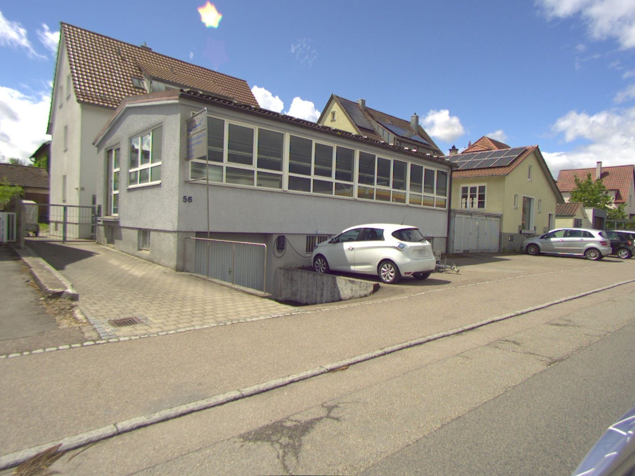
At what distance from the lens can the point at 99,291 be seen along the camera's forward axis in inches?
297

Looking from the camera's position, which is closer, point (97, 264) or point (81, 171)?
point (97, 264)

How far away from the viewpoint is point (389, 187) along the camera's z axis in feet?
54.1

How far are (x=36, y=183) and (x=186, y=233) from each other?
38.2 meters

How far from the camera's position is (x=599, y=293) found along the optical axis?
33.5 feet

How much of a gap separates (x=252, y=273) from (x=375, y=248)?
163 inches

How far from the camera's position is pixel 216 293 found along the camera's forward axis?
779 centimetres

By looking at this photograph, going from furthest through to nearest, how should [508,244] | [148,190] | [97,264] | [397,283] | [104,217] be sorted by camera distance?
[508,244] → [104,217] → [148,190] → [97,264] → [397,283]

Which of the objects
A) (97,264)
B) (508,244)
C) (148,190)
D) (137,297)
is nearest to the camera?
(137,297)

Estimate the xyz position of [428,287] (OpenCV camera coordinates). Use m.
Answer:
(2.64, 1.15, 9.53)

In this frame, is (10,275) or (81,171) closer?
(10,275)

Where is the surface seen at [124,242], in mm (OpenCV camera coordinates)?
(-6951, 159, 13996)

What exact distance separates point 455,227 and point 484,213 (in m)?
3.04

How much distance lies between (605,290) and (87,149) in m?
21.6

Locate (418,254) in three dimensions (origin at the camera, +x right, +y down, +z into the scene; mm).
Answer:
(2631, 417, 10368)

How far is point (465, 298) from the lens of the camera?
8.60 metres

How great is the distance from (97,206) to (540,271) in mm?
17768

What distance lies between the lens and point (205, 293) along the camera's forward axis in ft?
25.8

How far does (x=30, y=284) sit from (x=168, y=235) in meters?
4.22

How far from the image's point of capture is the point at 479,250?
21357 mm

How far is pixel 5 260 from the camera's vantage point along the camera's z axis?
360 inches

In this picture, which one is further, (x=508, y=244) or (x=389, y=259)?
(x=508, y=244)

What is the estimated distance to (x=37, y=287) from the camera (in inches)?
264
